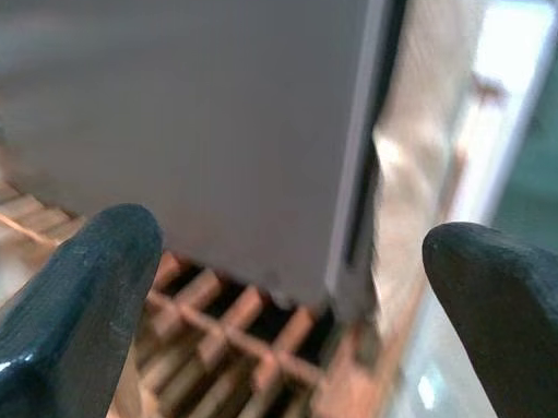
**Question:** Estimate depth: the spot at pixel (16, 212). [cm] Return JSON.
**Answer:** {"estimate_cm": 46.1}

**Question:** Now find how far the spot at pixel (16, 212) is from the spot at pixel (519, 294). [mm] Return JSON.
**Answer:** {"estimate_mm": 502}

